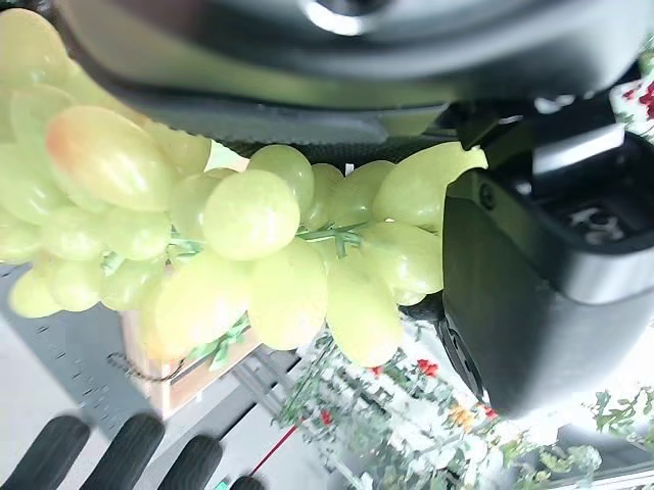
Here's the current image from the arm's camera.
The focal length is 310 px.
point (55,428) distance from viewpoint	0.13 m
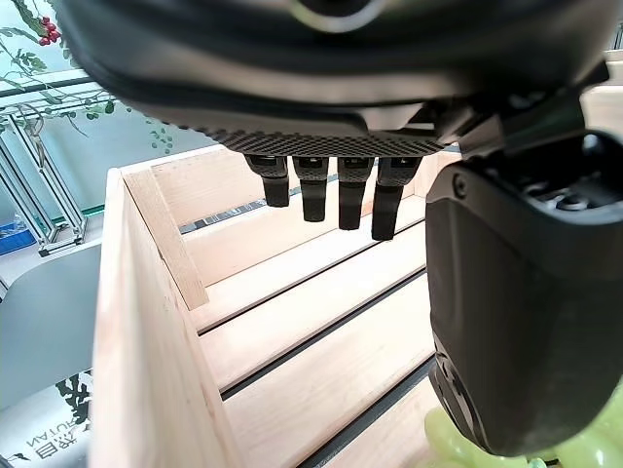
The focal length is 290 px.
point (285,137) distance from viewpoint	0.07 m
